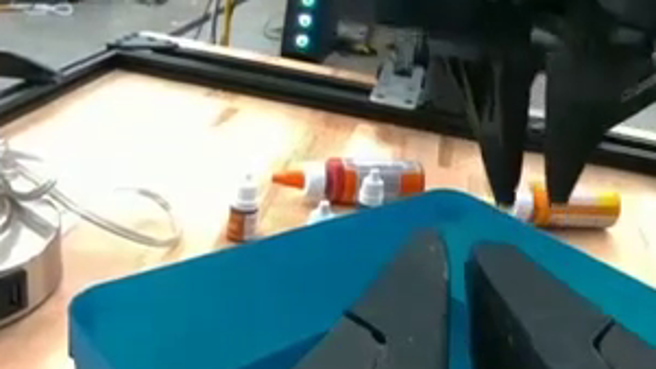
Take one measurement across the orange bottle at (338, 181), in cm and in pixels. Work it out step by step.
True size: about 13.0 cm
Edge pixels: (273, 181), (423, 181)
Size in pixels = 423 - 273 = 150 px
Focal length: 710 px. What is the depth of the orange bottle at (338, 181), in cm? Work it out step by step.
Distance from the camera = focal length * true size / size in pixels = 710 * 13.0 / 150 = 61.5 cm
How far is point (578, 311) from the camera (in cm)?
7.7
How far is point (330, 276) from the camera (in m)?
0.392
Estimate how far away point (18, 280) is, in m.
0.393
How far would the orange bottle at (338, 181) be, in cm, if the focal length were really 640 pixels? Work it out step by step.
Distance from the camera = focal length * true size / size in pixels = 640 * 13.0 / 150 = 55.5 cm
